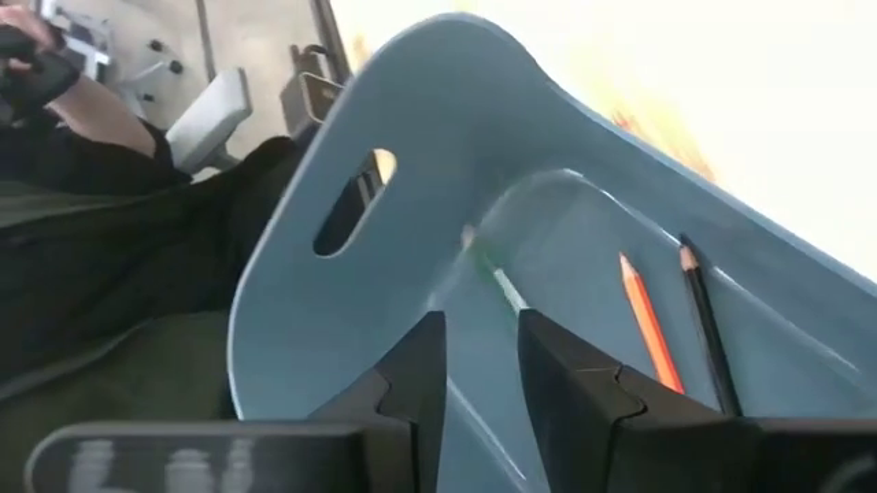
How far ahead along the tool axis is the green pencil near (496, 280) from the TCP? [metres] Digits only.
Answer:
0.137
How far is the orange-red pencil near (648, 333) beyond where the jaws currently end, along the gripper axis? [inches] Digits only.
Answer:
3.0
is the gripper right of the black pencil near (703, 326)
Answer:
No
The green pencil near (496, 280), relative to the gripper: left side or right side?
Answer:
right
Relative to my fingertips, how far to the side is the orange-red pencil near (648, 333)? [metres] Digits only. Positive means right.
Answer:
0.083
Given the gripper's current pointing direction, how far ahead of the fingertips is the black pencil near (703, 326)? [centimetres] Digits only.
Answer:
6.8
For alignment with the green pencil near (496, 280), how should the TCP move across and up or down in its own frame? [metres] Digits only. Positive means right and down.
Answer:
0.021, 0.051
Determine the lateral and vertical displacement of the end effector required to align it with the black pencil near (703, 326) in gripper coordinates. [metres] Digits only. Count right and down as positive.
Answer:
0.100, 0.041
